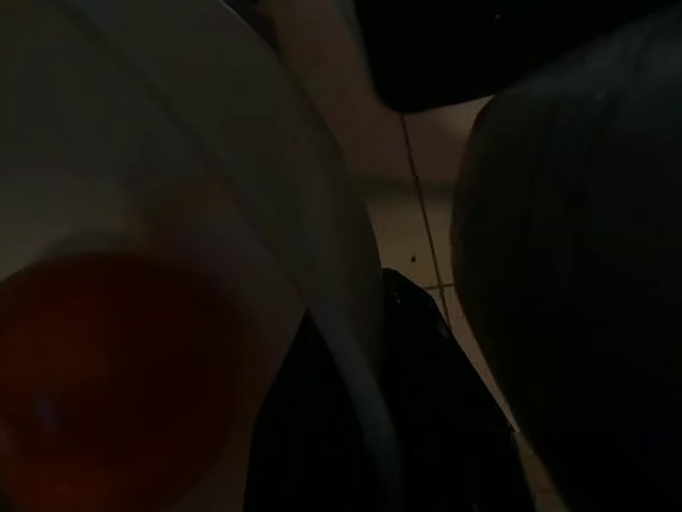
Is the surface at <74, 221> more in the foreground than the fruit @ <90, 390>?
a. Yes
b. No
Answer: b. No
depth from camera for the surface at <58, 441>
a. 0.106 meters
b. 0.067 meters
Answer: a. 0.106 meters
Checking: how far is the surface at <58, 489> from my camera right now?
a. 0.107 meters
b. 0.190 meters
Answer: a. 0.107 meters
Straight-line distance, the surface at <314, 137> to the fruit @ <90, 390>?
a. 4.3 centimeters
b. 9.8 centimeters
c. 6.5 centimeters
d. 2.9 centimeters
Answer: c. 6.5 centimeters
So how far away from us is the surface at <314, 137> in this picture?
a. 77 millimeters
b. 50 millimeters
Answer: a. 77 millimeters
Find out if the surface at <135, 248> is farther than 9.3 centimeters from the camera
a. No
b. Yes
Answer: b. Yes
